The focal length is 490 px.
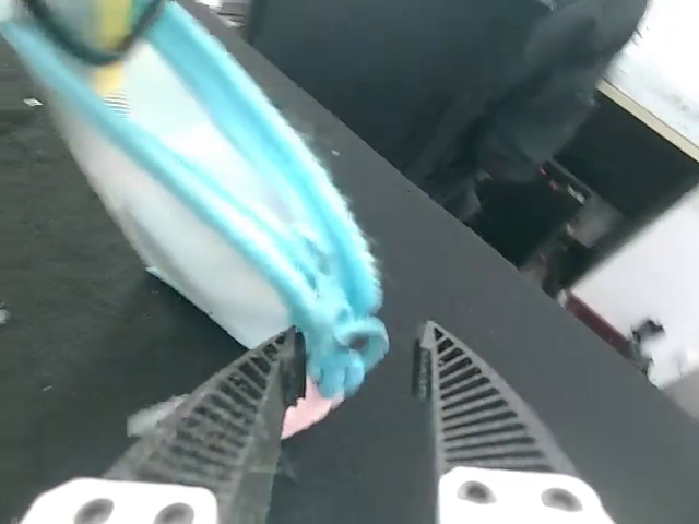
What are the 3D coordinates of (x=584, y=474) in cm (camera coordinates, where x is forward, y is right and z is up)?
(33.9, 16.5, -14.9)

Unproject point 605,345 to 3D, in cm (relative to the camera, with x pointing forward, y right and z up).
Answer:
(44.1, 23.3, -7.9)

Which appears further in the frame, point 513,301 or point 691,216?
point 691,216

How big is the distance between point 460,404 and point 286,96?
1.387ft

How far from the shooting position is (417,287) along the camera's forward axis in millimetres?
384

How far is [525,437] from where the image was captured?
3.52 inches

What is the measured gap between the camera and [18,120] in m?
0.325

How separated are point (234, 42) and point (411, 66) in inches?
9.28

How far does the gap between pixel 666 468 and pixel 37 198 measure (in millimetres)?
476

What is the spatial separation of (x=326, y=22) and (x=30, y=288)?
1.727ft

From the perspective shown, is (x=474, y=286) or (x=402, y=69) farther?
(x=402, y=69)

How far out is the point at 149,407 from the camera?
24.7cm

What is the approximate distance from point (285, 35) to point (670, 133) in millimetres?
1073

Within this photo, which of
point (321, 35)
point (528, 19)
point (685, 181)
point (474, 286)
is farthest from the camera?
point (685, 181)

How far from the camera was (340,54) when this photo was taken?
0.664m

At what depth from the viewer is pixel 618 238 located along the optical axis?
148.0 cm

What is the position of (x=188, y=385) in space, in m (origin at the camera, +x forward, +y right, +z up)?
(0.262, -0.081, -0.068)

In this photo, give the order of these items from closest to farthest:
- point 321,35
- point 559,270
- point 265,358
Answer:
point 265,358, point 321,35, point 559,270

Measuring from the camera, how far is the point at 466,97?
621 millimetres

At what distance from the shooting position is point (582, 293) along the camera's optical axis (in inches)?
67.21

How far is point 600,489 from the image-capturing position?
336 mm

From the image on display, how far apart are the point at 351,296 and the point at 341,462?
0.168 meters

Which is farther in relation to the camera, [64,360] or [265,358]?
[64,360]
